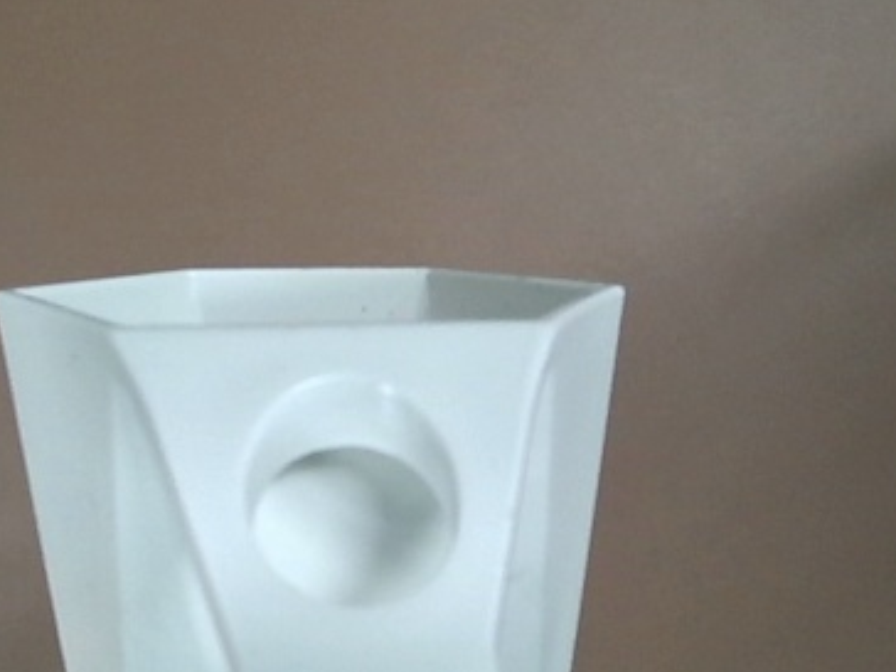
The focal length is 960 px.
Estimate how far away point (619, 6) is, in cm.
55.6
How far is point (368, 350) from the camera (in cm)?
10.6
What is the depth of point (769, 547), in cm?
56.2
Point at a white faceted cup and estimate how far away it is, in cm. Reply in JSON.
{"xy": [313, 481], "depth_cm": 11.4}
